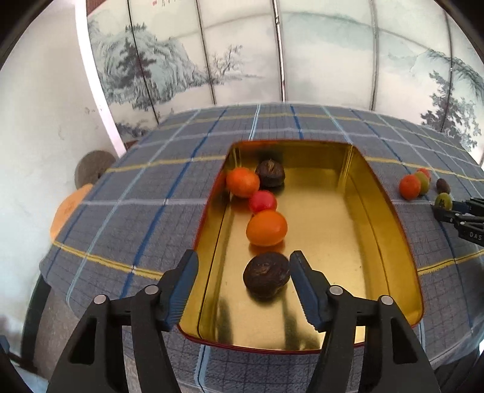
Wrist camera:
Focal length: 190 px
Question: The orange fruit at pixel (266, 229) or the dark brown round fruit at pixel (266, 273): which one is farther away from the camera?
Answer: the orange fruit

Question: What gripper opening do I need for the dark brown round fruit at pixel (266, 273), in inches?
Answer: approx. 1.5 in

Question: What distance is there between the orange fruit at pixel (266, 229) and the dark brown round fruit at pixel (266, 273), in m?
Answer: approx. 0.043 m

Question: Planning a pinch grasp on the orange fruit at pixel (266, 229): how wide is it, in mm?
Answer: approx. 38 mm

